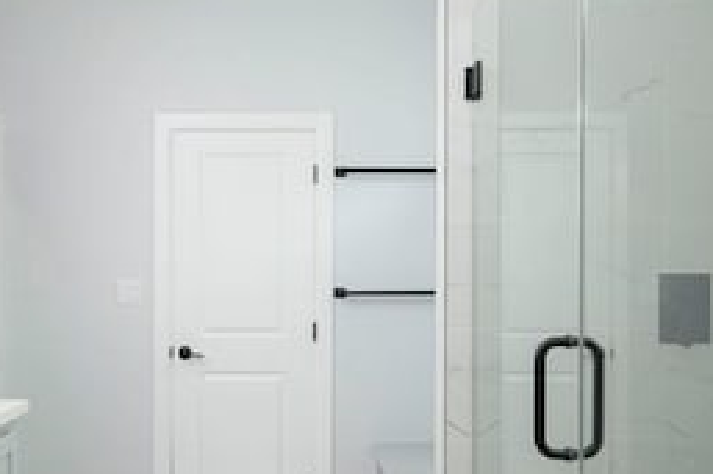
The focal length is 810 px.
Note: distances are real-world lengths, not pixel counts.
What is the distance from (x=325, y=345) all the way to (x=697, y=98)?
9.36 feet

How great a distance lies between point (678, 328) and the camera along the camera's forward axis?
4.19 feet

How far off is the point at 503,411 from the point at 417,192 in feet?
6.88

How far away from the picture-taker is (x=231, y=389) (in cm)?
388

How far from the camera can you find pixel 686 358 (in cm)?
125

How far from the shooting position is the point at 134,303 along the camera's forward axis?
3.84m

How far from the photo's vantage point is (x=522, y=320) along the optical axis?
1.90 m

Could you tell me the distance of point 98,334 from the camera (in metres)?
3.81

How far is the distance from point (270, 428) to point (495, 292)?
2105mm

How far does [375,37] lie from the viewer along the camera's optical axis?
4052 millimetres

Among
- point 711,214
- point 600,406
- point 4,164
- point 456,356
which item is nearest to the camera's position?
point 711,214

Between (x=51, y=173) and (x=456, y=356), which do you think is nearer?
(x=456, y=356)

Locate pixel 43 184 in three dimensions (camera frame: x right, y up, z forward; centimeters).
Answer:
(-154, 25, 382)

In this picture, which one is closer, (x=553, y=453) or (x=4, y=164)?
(x=553, y=453)

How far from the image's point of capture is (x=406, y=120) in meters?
4.05

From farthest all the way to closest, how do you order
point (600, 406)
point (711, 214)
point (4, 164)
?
point (4, 164), point (600, 406), point (711, 214)

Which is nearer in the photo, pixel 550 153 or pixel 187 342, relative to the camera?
pixel 550 153

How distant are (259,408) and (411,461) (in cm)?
80

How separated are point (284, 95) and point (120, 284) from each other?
121 cm

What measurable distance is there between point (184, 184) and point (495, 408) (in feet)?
7.42

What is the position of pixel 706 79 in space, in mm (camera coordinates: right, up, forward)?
(463, 209, 1198)

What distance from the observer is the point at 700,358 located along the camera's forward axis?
4.00ft

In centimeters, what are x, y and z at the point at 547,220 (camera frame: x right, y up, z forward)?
(38, 3, 176)
